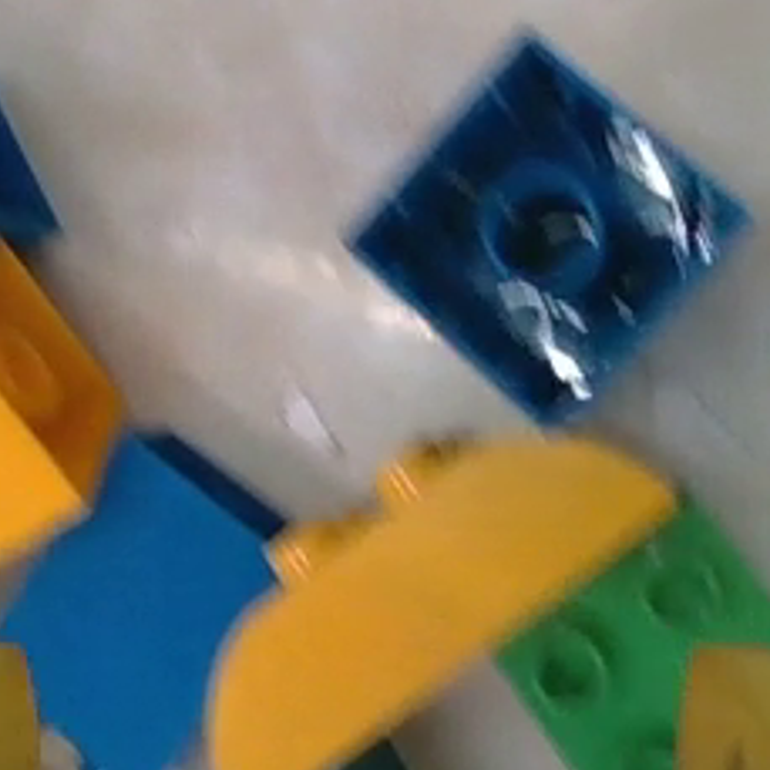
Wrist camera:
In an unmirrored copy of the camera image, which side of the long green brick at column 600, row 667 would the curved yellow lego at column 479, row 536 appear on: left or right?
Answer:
left
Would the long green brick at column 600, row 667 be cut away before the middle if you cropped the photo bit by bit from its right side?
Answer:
yes
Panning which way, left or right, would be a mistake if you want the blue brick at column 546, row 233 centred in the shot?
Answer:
left
